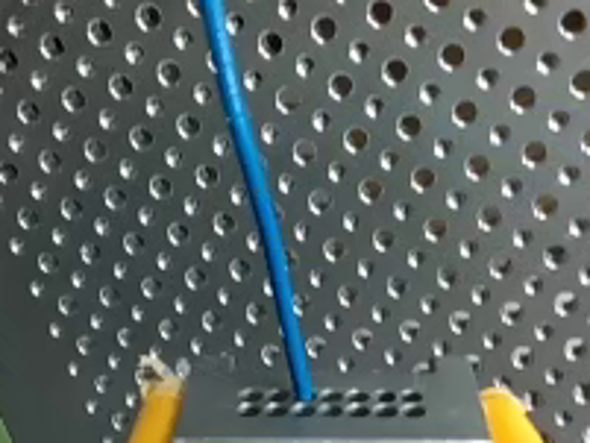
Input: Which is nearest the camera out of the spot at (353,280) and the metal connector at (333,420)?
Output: metal connector at (333,420)
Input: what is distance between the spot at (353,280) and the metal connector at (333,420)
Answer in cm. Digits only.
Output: 23.2
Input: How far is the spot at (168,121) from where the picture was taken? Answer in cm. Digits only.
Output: 33.5
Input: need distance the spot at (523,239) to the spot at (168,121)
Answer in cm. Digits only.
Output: 14.0
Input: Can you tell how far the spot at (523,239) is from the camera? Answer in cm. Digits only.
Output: 32.7
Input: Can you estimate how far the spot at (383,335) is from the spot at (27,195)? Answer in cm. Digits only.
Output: 15.3
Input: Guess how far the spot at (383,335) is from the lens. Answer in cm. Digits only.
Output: 35.0
